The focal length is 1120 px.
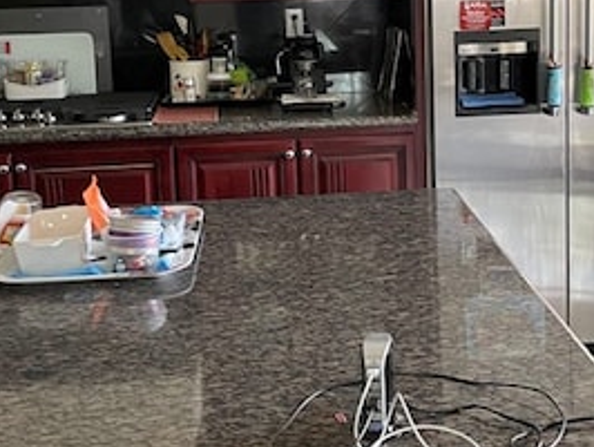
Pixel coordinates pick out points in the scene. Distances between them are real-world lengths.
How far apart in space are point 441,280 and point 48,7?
2.54 meters

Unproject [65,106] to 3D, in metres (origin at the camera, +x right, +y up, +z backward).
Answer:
(-0.79, 0.40, -3.83)

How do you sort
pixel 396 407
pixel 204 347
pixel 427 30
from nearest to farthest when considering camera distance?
pixel 396 407 → pixel 204 347 → pixel 427 30

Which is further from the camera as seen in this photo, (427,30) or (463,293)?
(427,30)

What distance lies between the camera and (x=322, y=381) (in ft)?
5.01

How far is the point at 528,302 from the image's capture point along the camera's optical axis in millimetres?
1806

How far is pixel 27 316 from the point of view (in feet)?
6.05

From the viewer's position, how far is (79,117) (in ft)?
12.0

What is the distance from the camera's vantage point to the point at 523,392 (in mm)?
1469

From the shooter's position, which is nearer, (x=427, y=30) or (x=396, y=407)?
(x=396, y=407)

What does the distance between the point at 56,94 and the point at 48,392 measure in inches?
102

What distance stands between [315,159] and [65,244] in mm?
1689

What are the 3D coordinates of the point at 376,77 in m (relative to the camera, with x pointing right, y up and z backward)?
(0.29, 0.54, -4.08)

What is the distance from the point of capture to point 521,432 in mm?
1353

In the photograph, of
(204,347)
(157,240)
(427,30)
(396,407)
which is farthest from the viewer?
(427,30)

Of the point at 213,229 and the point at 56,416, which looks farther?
the point at 213,229

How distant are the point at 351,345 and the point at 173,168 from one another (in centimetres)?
202

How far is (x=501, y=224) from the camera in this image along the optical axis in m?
3.65

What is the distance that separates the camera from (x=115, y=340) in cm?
172

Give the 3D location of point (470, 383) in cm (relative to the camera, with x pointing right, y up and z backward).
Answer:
(23, -21, -150)

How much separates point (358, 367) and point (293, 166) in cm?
207

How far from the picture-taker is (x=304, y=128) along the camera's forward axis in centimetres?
356

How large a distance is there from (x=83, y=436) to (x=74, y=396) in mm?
130
